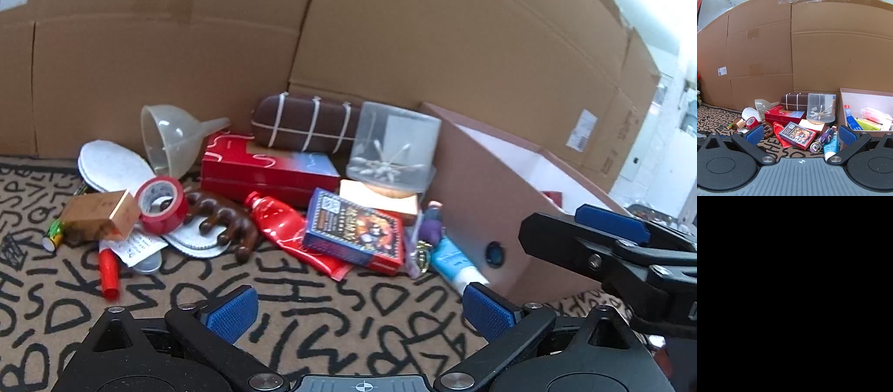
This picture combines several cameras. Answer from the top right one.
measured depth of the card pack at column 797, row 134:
0.313 m
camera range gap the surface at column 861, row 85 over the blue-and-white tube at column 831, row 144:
0.096 m
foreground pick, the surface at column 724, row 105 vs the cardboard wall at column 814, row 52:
The cardboard wall at column 814, row 52
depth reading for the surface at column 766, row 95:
0.497 m
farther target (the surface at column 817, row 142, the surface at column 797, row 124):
The surface at column 797, row 124
